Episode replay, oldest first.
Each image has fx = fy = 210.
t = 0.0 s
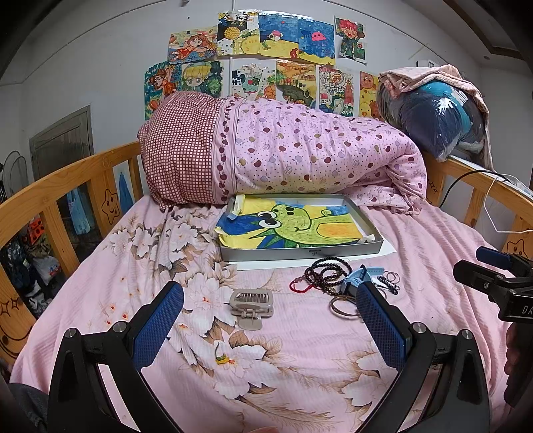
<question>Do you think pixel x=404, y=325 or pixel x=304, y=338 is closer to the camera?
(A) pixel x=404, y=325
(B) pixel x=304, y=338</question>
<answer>(A)</answer>
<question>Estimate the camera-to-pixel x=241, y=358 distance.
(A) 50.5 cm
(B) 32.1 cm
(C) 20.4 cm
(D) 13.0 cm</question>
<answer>(C)</answer>
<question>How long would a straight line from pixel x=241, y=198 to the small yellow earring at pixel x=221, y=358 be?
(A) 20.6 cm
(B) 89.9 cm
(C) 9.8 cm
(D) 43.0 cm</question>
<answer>(D)</answer>
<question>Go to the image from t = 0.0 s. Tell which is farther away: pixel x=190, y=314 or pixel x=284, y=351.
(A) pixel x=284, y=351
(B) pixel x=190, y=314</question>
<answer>(B)</answer>
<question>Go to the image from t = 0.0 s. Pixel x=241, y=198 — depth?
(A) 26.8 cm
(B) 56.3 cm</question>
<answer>(B)</answer>
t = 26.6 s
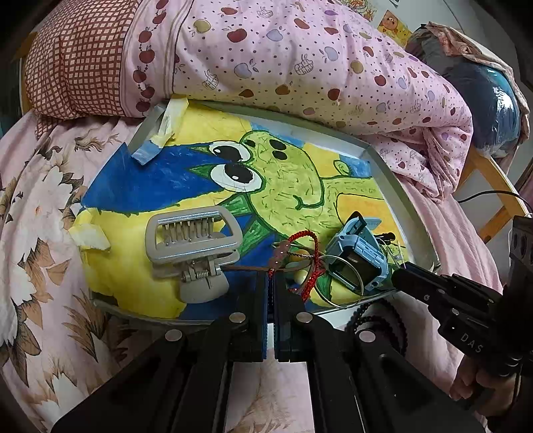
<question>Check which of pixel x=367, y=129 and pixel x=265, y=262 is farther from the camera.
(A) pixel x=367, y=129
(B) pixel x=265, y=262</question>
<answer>(A)</answer>
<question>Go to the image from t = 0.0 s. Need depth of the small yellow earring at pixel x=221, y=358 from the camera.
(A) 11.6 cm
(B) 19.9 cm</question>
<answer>(B)</answer>
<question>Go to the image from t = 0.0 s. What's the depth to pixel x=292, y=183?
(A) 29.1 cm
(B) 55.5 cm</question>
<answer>(B)</answer>
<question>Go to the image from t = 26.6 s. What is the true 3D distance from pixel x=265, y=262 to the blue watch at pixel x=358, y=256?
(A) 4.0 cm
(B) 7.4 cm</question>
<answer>(B)</answer>
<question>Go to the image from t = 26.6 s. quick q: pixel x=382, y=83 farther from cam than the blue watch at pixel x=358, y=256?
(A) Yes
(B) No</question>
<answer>(A)</answer>
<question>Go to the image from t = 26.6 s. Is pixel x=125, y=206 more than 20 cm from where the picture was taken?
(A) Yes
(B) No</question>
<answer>(B)</answer>
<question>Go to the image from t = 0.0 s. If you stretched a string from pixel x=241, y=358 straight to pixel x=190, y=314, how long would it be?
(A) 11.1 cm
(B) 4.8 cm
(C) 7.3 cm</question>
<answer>(A)</answer>
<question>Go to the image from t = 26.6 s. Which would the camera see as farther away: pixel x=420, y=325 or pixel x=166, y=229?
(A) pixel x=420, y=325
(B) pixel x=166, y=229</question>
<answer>(A)</answer>
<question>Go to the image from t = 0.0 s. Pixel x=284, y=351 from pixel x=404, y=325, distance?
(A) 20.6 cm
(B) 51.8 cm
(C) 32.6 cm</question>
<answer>(A)</answer>
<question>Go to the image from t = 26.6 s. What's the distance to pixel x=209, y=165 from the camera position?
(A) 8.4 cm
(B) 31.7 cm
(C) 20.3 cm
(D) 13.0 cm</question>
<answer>(C)</answer>
